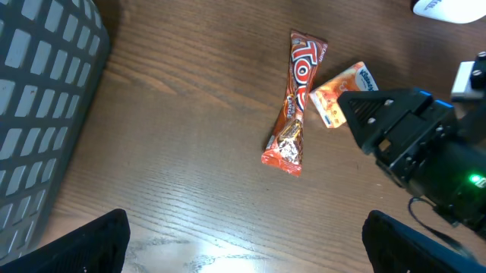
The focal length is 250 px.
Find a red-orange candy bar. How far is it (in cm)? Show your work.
Position in the image: (295, 102)
Edges: (280, 168), (311, 36)
Size in pixels = √((311 - 280)² + (168 - 36)²) = 136 px
Physical size ≈ 17.3 cm
Distance = focal length × physical size / size in pixels = 250 × 17.3 / 136 = 31.8 cm
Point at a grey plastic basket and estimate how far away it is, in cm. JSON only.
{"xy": [38, 114], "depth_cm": 21.3}
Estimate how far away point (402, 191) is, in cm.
33.4
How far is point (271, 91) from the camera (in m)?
0.325
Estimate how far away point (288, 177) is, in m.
0.328
